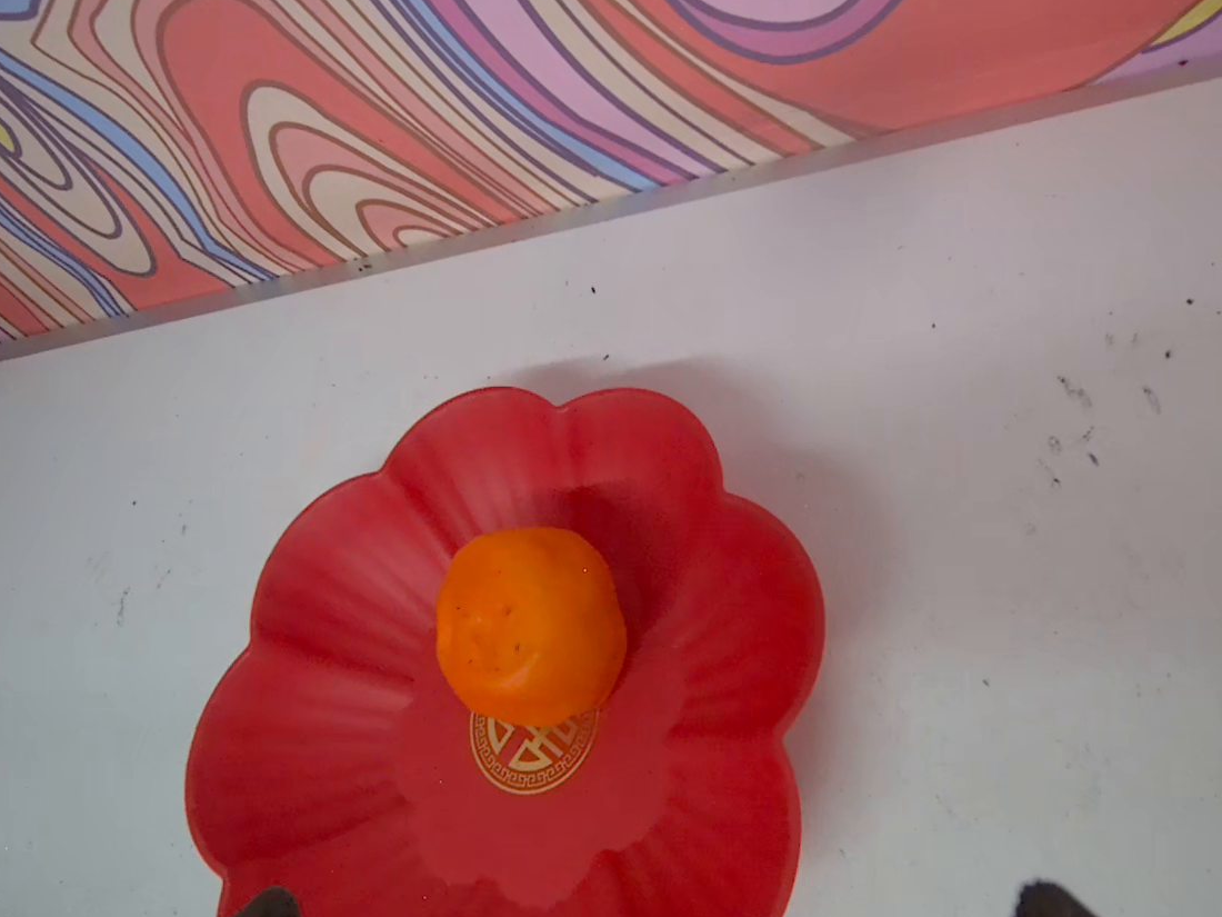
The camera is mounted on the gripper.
On screen, must the red scalloped fruit bowl located at (544, 885) move down or up to reach the smaller orange located at (529, 611)?
up
Is the measured width of the smaller orange located at (529, 611) below 11 cm? Yes or no?
yes
